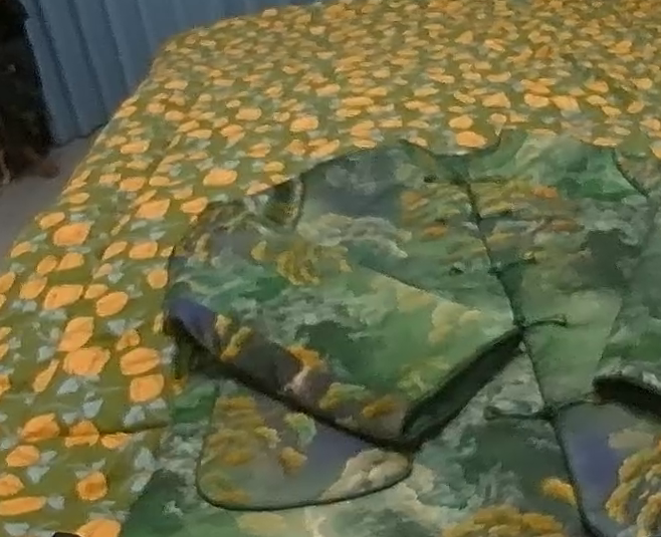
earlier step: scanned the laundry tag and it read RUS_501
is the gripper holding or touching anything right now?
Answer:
nothing that can be seen
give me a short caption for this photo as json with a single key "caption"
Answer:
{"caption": "a green patterned jacket spread out on a colorful bed cover"}
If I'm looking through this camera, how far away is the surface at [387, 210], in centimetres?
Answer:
63.9
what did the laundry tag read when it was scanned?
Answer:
RUS_501
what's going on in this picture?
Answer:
a green patterned jacket is laid out on a bed with a green cover dotted with orange shapes, and there's a blue ridged surface in the background.
